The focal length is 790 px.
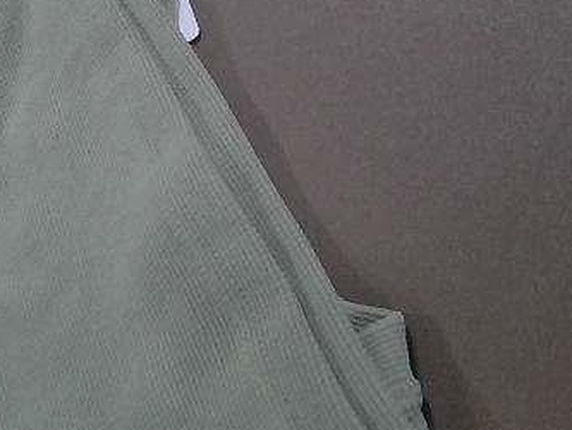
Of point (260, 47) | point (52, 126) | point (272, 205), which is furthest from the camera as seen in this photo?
point (52, 126)

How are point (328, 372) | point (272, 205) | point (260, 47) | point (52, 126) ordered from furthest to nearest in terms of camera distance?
point (52, 126), point (260, 47), point (272, 205), point (328, 372)

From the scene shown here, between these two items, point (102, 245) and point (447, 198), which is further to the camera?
point (102, 245)

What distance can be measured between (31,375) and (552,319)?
0.175 m

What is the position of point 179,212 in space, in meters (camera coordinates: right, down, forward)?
(-0.037, -0.001, 0.274)

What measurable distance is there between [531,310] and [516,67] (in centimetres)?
7.2

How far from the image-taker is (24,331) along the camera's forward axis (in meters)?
0.288

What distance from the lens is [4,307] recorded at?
0.969ft

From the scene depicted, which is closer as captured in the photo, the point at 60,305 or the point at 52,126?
the point at 60,305

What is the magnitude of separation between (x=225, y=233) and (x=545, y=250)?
98 millimetres

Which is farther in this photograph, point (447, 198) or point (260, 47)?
point (260, 47)

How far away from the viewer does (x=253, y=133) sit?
274 millimetres

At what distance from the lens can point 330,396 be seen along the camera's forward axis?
23.4cm

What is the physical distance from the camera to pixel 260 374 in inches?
9.66

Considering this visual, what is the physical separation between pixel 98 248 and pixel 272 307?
0.074 meters

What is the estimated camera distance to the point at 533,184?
231mm

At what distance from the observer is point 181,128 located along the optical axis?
0.281 metres

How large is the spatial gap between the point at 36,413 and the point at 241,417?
8.1cm

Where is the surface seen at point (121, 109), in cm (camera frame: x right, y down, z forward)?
(-6.2, -4.0, 29.6)

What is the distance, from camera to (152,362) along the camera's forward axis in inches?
10.31

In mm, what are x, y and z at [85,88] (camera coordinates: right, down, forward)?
(-80, -50, 307)

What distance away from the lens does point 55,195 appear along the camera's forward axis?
300 millimetres

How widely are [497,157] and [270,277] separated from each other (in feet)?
0.253
